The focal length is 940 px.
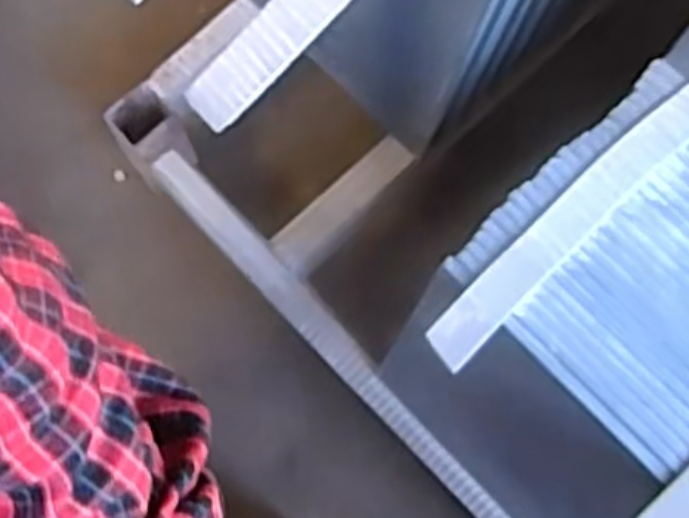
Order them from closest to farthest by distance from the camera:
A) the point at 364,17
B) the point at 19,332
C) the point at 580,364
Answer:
the point at 19,332 → the point at 580,364 → the point at 364,17

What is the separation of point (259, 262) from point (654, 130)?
1.471 feet

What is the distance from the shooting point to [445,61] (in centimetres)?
91.6

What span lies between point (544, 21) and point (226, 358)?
56.1 centimetres

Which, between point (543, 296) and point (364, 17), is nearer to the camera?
point (543, 296)

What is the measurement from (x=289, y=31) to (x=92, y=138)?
524 millimetres

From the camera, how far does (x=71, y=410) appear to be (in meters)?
0.308

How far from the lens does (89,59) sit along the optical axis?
126.8 centimetres

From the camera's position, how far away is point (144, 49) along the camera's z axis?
1.263m

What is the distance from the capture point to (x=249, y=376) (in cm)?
119.7

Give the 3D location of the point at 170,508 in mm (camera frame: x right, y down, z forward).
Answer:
(-70, 100, 369)

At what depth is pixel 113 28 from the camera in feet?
4.147

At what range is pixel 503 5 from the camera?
869mm

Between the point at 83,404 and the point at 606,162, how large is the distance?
21.35 inches

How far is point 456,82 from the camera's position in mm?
953

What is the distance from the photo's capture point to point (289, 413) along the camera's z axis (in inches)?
46.12

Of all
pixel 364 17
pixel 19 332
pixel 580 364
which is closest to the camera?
pixel 19 332

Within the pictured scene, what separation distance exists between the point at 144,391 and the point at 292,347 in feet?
2.529

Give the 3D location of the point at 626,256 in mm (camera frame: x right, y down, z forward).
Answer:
(215, -1, 739)

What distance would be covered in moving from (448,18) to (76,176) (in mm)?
607

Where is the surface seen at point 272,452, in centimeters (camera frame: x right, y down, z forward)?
(-9.2, 24.3, 116.5)
